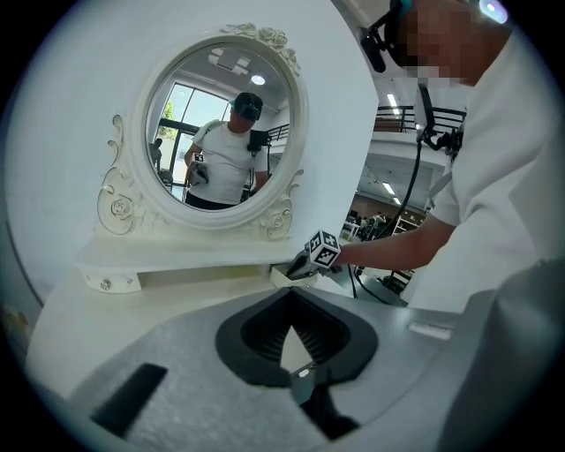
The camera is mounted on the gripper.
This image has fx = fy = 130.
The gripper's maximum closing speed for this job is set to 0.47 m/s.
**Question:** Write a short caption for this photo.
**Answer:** A person in a white T-shirt works at an ornate white vanity table with an oval mirror, seen from a gripper's camera.

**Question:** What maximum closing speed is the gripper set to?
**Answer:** 0.47 m/s

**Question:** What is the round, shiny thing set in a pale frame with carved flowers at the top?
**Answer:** It is a mirror, showing the reflection of a person in a white T-shirt.

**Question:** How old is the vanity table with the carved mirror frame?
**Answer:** I can't tell its age from the photo.

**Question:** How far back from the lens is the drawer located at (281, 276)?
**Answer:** ~43.2 cm

